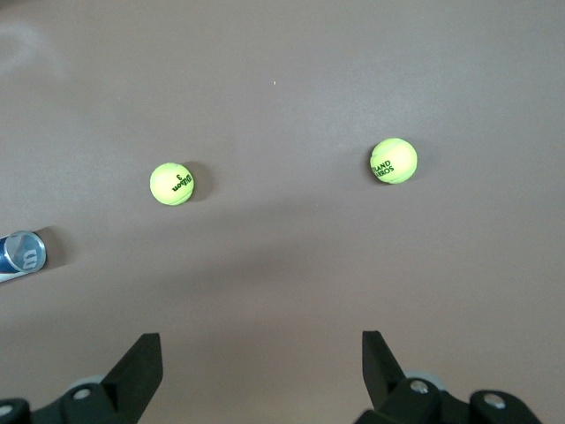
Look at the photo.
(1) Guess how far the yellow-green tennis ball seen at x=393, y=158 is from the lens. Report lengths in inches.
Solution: 19.4 in
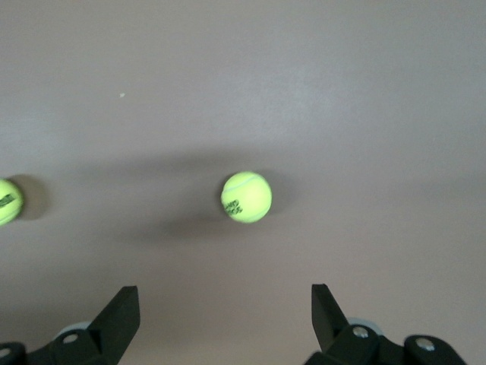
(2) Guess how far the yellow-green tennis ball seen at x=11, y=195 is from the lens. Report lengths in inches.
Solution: 15.6 in
